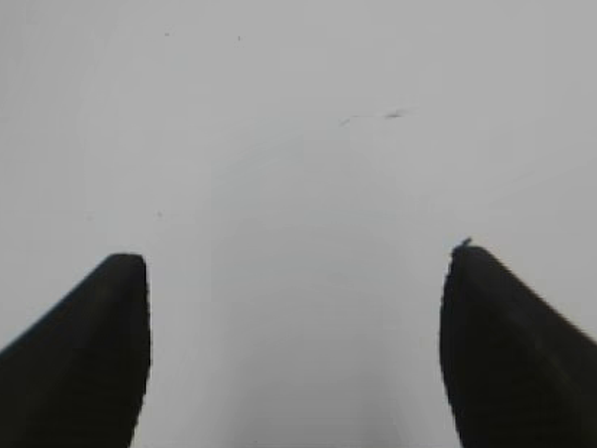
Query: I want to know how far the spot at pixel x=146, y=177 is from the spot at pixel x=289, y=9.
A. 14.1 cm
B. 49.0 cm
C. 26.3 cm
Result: A.
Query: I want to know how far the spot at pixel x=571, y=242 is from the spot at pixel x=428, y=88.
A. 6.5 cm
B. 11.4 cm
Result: B.
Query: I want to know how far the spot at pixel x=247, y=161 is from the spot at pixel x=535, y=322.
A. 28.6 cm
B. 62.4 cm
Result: A.
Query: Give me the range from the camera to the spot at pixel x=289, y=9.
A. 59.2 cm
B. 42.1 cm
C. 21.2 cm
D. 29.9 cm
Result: B.
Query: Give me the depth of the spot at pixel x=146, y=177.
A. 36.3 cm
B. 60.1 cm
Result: A.
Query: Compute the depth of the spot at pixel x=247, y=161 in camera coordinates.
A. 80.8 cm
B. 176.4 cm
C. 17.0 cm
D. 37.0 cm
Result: D.
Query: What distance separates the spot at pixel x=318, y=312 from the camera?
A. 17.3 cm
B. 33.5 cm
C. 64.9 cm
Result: B.
